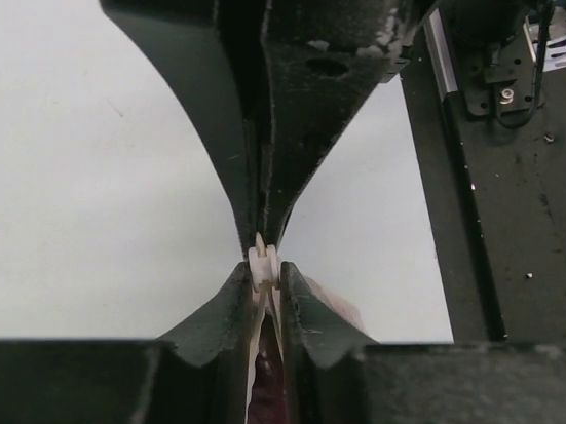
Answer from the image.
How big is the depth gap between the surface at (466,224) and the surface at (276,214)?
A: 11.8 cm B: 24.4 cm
B
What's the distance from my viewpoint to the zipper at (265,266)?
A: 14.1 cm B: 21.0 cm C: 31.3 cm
A
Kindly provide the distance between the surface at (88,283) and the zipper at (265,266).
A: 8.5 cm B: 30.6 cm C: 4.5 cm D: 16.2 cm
B
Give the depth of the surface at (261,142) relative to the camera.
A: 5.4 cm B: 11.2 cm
B
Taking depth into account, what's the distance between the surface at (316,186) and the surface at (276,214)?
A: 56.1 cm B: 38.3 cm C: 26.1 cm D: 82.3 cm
C
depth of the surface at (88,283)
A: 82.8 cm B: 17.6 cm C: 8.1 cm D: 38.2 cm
D
